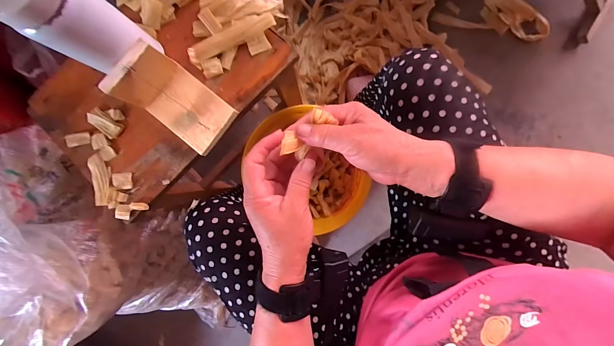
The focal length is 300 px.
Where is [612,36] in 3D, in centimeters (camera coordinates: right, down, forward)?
(77.4, -34.6, 75.6)

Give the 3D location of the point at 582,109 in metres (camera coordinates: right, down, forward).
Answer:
(0.716, -0.164, 0.775)

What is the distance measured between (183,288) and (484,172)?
2.195 ft

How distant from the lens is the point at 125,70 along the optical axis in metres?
0.352

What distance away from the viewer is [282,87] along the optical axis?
538mm

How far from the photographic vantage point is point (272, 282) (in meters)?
0.284

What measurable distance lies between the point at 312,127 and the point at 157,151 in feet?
0.871

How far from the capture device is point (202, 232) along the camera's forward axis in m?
0.382

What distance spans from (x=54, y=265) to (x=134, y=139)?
248 millimetres

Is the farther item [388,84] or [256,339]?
[388,84]

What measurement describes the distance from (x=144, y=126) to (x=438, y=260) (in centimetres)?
43.0

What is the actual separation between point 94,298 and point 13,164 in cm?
27.7

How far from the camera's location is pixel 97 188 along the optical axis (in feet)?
1.394

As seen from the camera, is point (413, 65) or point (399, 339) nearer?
point (399, 339)

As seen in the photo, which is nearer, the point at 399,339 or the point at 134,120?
the point at 399,339

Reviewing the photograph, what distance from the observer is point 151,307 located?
674 mm

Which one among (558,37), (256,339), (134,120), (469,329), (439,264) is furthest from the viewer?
(558,37)

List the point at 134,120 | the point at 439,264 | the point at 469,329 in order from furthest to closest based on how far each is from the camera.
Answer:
1. the point at 134,120
2. the point at 439,264
3. the point at 469,329

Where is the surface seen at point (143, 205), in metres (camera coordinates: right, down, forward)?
(-0.225, 0.045, 0.410)

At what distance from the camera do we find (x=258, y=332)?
29.5 cm

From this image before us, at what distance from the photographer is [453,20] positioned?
810 millimetres

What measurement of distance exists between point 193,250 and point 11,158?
1.390 feet

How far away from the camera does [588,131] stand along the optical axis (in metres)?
0.772
